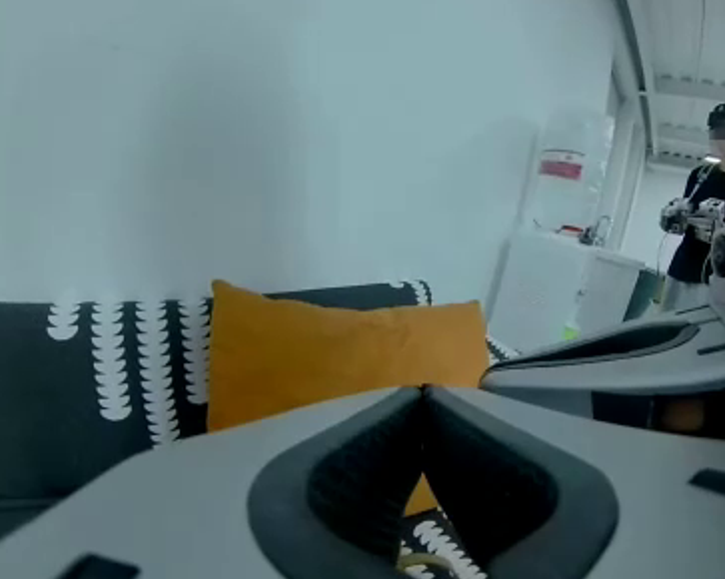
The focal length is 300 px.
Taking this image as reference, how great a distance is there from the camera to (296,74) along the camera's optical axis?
49.5 centimetres

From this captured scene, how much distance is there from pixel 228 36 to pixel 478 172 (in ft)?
2.667

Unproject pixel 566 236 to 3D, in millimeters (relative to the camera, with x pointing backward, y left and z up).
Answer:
(-960, -762, 184)

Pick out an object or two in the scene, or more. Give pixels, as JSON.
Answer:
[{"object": "person", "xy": [722, 202]}]

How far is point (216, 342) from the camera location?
0.472 metres

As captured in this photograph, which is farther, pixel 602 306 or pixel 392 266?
pixel 602 306

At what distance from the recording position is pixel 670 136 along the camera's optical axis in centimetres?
292.3

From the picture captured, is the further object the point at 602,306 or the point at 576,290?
the point at 602,306

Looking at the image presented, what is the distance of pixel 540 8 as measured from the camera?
0.770 m

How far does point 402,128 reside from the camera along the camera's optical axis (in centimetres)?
68.2

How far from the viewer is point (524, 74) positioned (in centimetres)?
86.6

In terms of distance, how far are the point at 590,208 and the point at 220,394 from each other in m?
1.252

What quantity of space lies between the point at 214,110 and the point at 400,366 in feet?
1.819

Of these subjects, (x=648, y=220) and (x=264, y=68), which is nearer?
(x=264, y=68)

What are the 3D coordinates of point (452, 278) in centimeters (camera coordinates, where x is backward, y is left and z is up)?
(-103.5, -31.5, 3.5)

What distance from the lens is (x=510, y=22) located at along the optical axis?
721mm

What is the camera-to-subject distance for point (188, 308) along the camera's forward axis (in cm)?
52.3

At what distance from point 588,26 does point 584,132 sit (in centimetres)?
107.9
